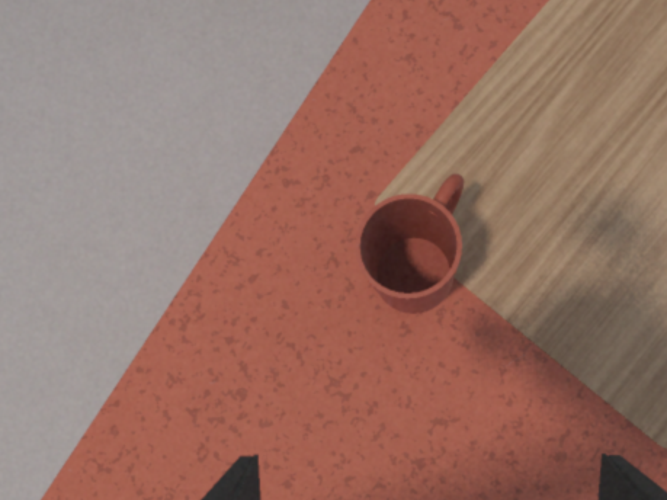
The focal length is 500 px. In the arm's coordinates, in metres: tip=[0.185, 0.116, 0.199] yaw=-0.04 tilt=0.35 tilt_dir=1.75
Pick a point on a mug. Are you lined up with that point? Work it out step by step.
Mug: at (411, 247)
Going straight down, the gripper lands at: (429, 396)
Error right in the picture: about -0.012 m
Error up in the picture: about 0.122 m
Picture right, in the arm's axes = (cos(yaw), sin(yaw)) = (cos(-0.04), sin(-0.04)) = (0.999, -0.040)
Picture up, in the arm's axes = (-sin(yaw), cos(yaw)) = (0.040, 0.999)
Move = error right * picture right + error up * picture up = -0.012 * (0.999, -0.040) + 0.122 * (0.040, 0.999) = (-0.007, 0.122) m
Target = tip + move = (0.185, 0.116) + (-0.007, 0.122) = (0.178, 0.238) m
Length of the move = sqrt((-0.007)^2 + 0.122^2) = 0.122 m
Lined up (within 0.02 m)? 0.122 >= 0.02, so no
